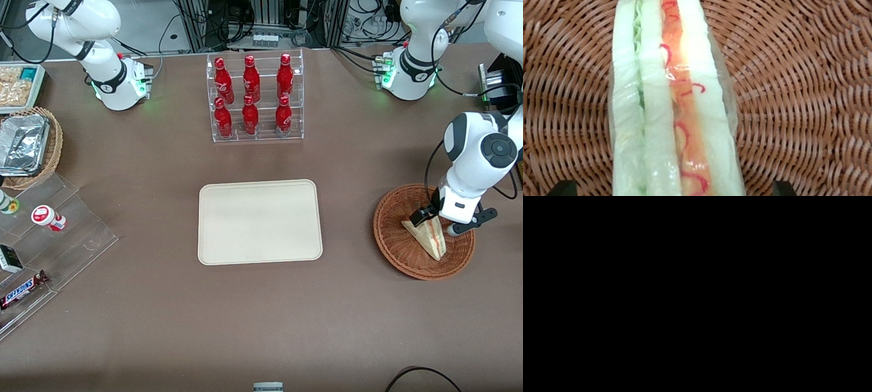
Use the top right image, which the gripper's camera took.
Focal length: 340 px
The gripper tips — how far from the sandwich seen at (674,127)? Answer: 4.6 cm.
